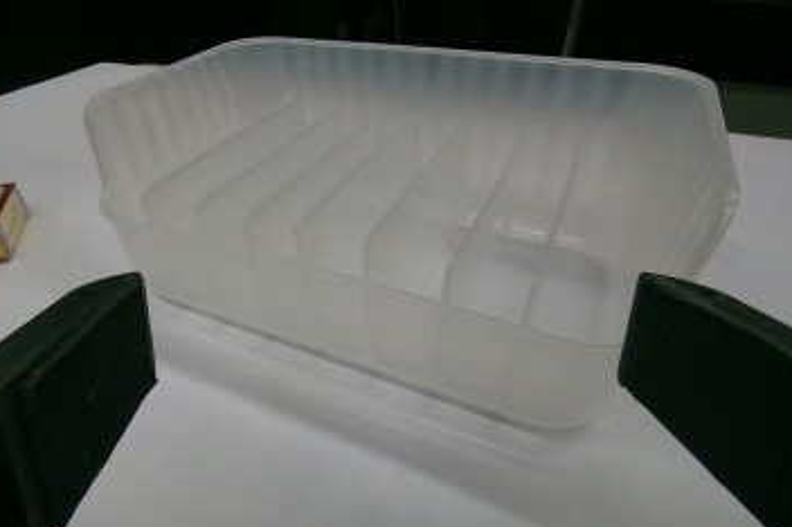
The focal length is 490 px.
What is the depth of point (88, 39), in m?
1.203
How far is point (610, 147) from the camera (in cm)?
22.3
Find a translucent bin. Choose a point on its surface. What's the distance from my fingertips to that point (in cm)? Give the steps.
Where the fingertips would meet: at (375, 286), depth ≈ 11.0 cm
Translucent bin: at (410, 206), depth ≈ 19.7 cm
Forward = object depth − fingertip depth = 19.7 − 11.0 = 8.7 cm
Right of the fingertips ≈ 2.1 cm
Down from the fingertips ≈ -3.0 cm
Straight-line distance = √(forward² + right² + down²) = √(8.7² + 2.1² + (-3.0)²) = 9.4 cm
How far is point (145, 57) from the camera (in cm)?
135.3
